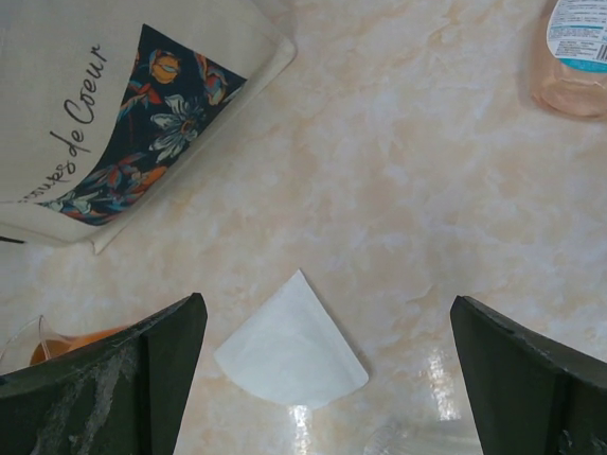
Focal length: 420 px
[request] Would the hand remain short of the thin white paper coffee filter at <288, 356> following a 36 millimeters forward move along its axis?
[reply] Yes.
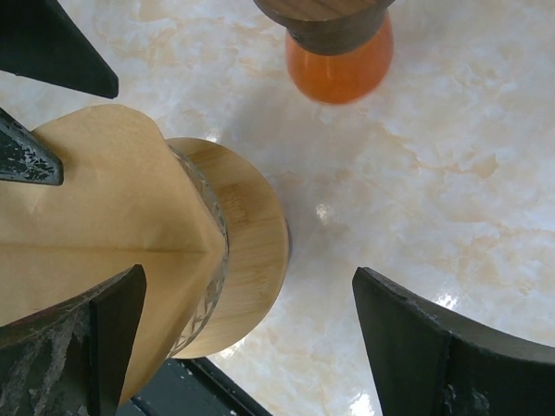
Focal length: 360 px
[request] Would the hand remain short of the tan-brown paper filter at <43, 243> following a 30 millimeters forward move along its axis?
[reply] No.
